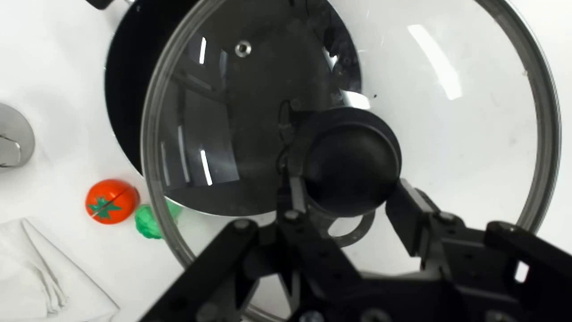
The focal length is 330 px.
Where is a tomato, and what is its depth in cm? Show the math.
Pixel: (111, 201)
Endpoints: (94, 184), (128, 217)
Size in the image = sqrt((128 - 94)**2 + (217 - 184)**2) = 47 px
True size ~ 5.8 cm
Depth = focal length * true size / size in the image = 330 * 5.8 / 47 = 40.7 cm
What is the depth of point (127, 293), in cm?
47.9
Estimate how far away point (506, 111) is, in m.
0.42
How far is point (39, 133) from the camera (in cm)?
42.0
